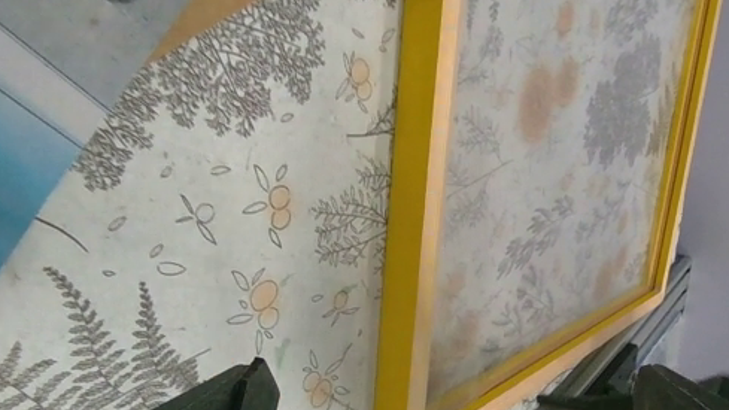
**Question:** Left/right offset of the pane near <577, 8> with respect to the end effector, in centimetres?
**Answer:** 7.4 centimeters to the right

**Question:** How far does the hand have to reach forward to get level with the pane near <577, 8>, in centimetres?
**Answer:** 30.3 centimeters

